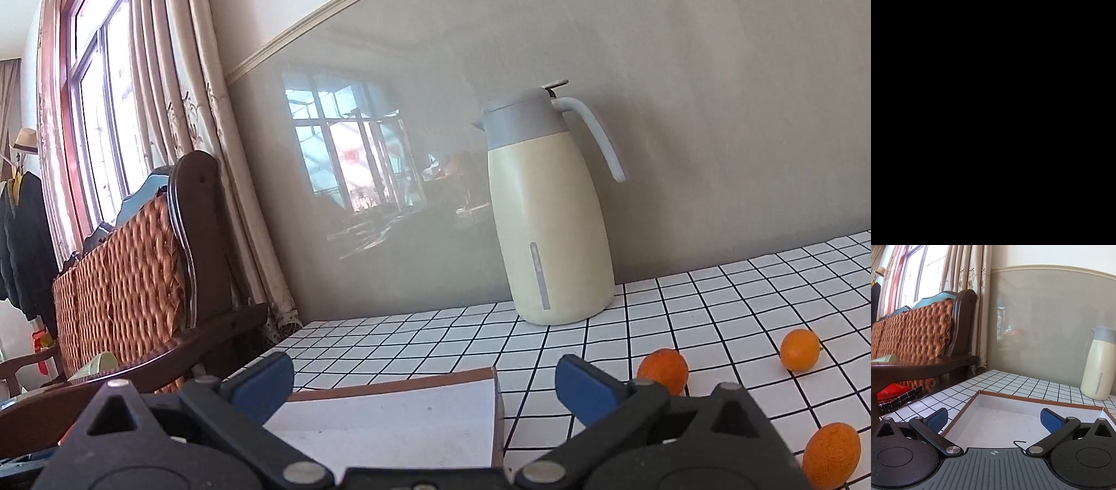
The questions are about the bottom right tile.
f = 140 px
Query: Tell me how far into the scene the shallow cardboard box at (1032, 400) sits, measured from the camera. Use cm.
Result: 31.0 cm
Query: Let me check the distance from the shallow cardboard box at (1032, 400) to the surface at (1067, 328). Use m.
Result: 0.417 m
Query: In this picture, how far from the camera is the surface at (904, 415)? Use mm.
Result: 263 mm
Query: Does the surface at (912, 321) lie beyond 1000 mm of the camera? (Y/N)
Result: N
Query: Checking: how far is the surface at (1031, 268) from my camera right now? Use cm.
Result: 56.1 cm
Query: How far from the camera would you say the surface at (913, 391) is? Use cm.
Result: 55.9 cm
